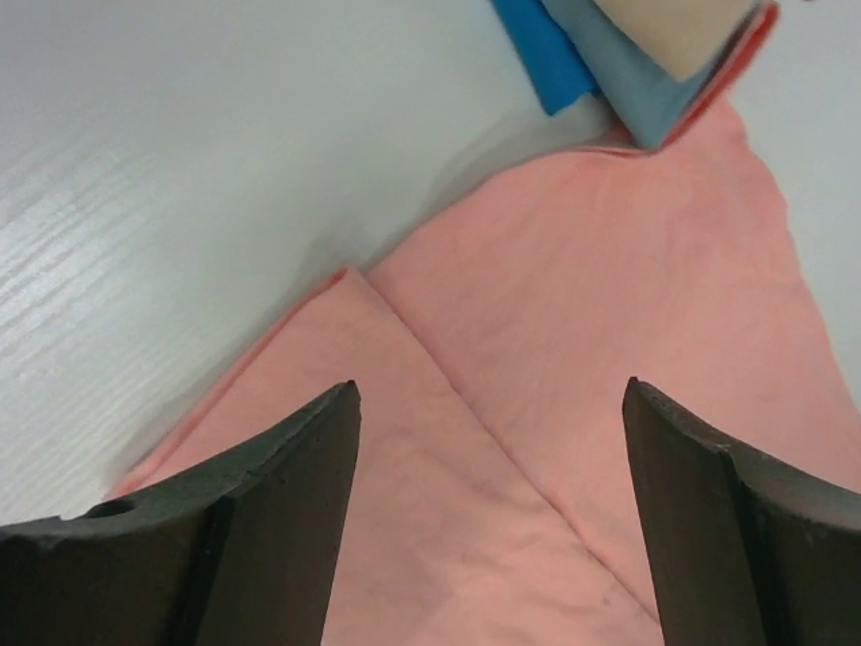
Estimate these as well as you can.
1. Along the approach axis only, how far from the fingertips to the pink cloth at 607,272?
12.5 cm
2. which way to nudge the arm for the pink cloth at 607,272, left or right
Right
